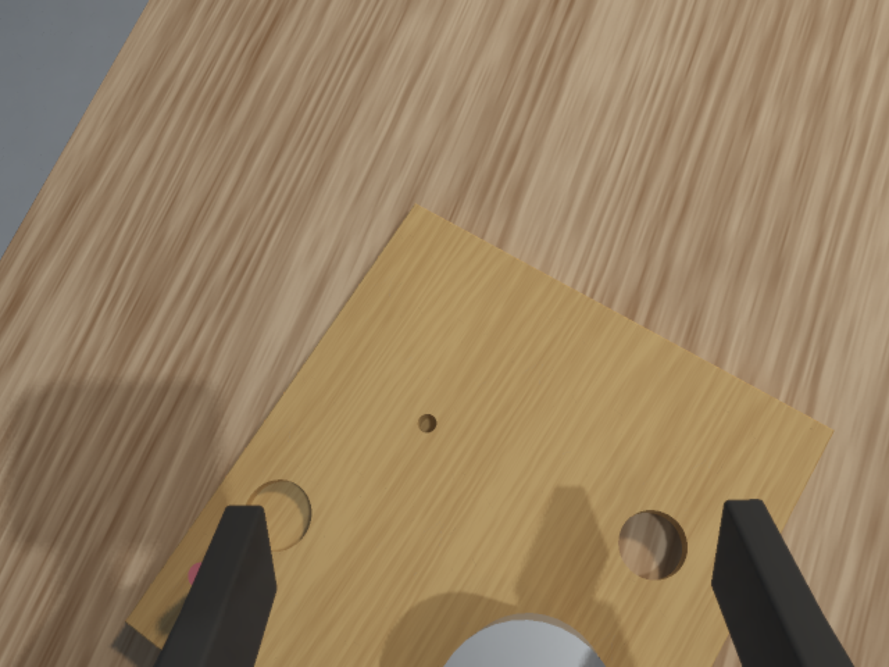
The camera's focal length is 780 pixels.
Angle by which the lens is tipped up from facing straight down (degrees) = 19
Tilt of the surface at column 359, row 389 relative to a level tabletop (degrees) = 0
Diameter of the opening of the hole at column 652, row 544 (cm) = 1.8
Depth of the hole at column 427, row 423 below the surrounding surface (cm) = 0.6
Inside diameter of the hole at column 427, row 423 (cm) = 0.6
